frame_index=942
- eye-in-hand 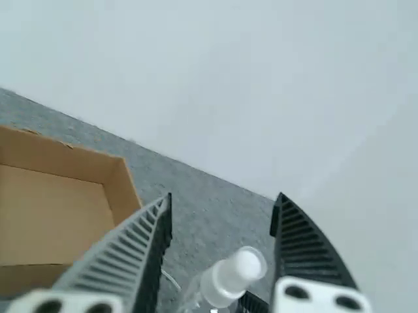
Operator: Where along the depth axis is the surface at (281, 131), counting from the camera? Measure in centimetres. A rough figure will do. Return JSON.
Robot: {"estimate_cm": 73}
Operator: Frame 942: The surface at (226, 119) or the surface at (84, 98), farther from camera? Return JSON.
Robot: {"estimate": "surface at (226, 119)"}
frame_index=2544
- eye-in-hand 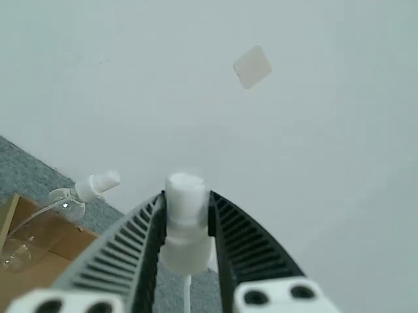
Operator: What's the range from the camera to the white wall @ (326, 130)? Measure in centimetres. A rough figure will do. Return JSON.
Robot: {"estimate_cm": 53}
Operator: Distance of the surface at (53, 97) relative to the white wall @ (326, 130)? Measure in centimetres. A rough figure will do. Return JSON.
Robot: {"estimate_cm": 45}
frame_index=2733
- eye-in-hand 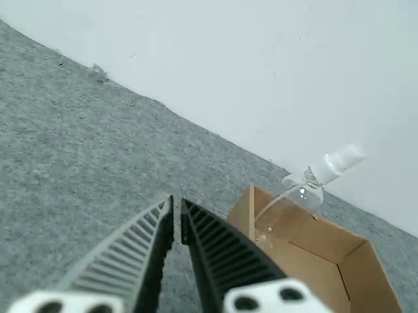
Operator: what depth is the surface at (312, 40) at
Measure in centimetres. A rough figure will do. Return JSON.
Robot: {"estimate_cm": 36}
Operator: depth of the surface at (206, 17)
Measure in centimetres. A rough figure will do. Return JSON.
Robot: {"estimate_cm": 38}
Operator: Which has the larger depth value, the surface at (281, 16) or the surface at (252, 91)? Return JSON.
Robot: {"estimate": "surface at (252, 91)"}
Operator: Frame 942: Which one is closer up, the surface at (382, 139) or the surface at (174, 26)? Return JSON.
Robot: {"estimate": "surface at (174, 26)"}
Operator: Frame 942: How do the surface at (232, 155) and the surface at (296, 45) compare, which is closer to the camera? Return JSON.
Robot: {"estimate": "surface at (296, 45)"}
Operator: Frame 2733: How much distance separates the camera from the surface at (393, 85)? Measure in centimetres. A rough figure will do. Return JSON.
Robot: {"estimate_cm": 37}
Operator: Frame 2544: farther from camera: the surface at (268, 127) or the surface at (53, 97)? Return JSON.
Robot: {"estimate": "surface at (268, 127)"}
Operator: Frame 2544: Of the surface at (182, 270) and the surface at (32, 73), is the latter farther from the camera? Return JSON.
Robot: {"estimate": true}
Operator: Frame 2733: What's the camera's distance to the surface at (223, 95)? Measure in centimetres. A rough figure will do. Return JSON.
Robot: {"estimate_cm": 43}
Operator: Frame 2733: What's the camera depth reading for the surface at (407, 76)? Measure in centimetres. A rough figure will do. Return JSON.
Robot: {"estimate_cm": 36}
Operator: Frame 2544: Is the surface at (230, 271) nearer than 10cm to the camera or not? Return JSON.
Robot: {"estimate": true}
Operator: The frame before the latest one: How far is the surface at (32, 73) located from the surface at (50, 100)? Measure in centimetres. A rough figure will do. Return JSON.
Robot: {"estimate_cm": 4}
